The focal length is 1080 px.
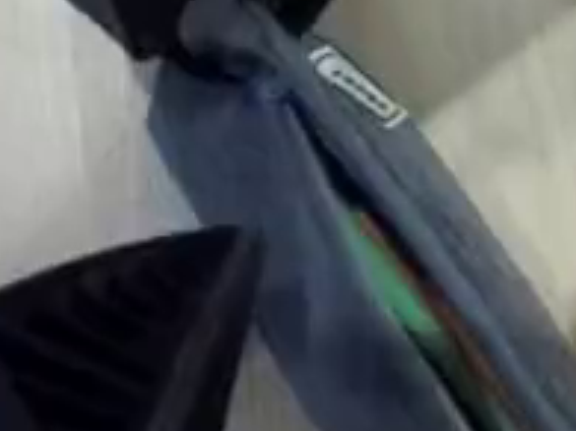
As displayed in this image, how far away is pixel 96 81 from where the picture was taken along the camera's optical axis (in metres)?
0.406

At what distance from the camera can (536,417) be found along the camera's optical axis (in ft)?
1.121

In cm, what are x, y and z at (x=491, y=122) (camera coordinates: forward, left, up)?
(40.4, -7.7, 3.5)

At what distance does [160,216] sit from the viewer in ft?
1.322

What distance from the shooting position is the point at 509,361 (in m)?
0.337

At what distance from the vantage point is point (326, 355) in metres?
0.346

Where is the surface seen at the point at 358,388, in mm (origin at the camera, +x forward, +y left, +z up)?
(338, -22, -53)

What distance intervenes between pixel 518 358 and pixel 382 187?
7.3 cm

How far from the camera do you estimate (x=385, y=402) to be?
0.329m

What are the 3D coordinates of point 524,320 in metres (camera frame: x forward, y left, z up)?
(0.347, -0.077, -0.034)

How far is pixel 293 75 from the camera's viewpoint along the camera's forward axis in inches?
12.15

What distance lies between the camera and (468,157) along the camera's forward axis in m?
0.403

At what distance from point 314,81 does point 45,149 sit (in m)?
0.132

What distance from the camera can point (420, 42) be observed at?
40.5 cm
